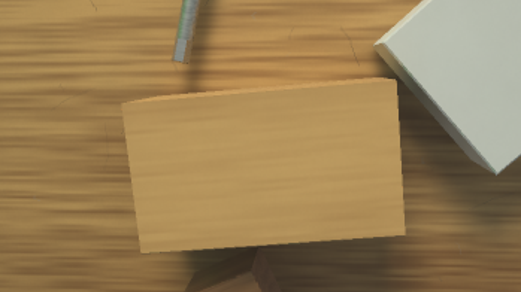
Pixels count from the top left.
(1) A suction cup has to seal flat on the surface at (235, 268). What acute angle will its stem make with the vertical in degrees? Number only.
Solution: 89
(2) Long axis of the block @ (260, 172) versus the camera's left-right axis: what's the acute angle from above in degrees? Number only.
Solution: 5
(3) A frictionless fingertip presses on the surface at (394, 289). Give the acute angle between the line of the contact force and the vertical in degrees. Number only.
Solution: 0
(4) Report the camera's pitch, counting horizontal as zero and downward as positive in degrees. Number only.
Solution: 80
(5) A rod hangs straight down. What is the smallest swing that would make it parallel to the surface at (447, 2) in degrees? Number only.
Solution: 90
